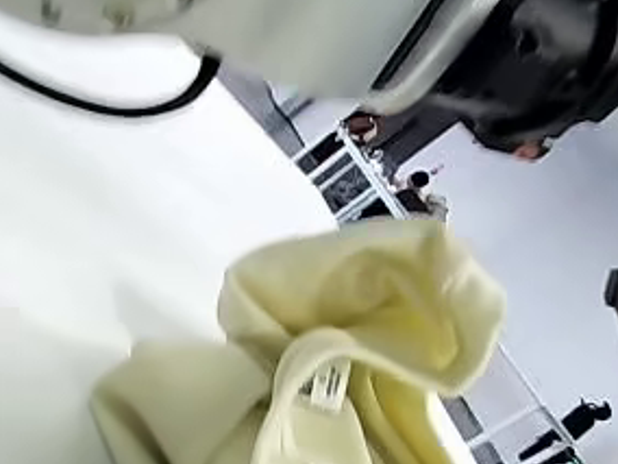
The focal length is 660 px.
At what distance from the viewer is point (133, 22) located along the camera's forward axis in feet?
0.446

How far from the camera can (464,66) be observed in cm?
17.8

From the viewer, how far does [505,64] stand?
0.176 metres

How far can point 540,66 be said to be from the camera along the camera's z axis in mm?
182

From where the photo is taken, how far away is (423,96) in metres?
0.176

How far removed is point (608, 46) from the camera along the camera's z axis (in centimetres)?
18.6

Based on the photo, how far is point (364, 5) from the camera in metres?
0.148
